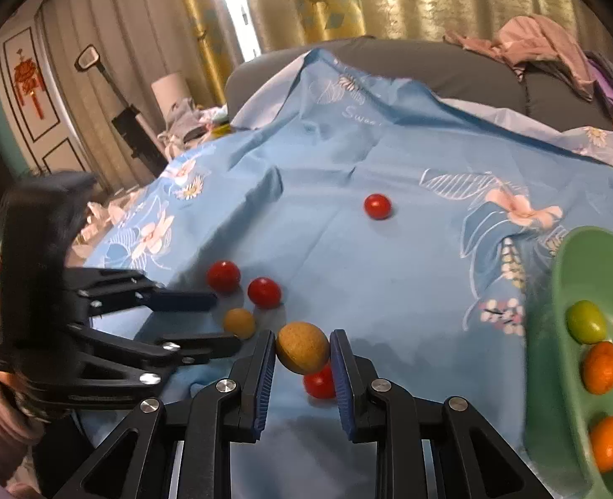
Can you tell if the spot at x=497, y=218 is closer to the camera than the spot at x=359, y=59? Write 1 for yes and 0 for no. 1
Compare the depth of the spot at x=270, y=341 and the spot at x=371, y=190; which is closer to the camera? Use a full sentence. Of the spot at x=270, y=341 and the spot at x=371, y=190, the shallower in depth is the spot at x=270, y=341.
Length of the straight line joining the spot at x=359, y=59 and the spot at x=422, y=76 in centimetres? Use a full sentence. The distance of the spot at x=359, y=59 from the spot at x=422, y=76 is about 13.8 cm.
Is the spot at x=422, y=76 less than 18 cm away from where the picture was taken? Write 1 for yes and 0 for no. 0
From the camera's point of view, which is nearer: the spot at x=335, y=188 or the spot at x=358, y=257? Use a full sentence. Weighing the spot at x=335, y=188 against the spot at x=358, y=257 for camera distance, the nearer is the spot at x=358, y=257.
Distance from the spot at x=371, y=190 to the spot at x=497, y=218 in centimetres? Use a full sentence. The spot at x=497, y=218 and the spot at x=371, y=190 are 14.5 cm apart.
Give an estimate of the distance between the spot at x=270, y=341 and the spot at x=335, y=188. Report lengths in centimetres. Use a full sentence. The distance separating the spot at x=270, y=341 and the spot at x=335, y=188 is roughly 23.8 cm.
